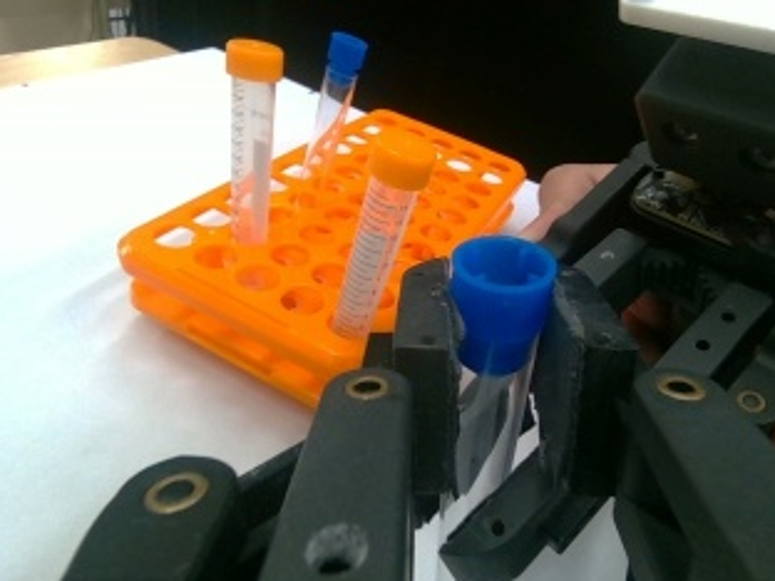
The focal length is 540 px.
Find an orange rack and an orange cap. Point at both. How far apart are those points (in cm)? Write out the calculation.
Orange rack: at (242, 296), depth ≈ 21.6 cm
Orange cap: at (254, 55), depth ≈ 20.0 cm
Gap in the image plane ≈ 9.0 cm
Depth gap = 21.6 - 20.0 = 1.6 cm
Total distance = √(gap in the image plane² + depth gap²) = √(9.0² + 1.6²) = 9.1 cm
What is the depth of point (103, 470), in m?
0.20
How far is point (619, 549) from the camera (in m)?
0.22
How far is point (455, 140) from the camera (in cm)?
38.6
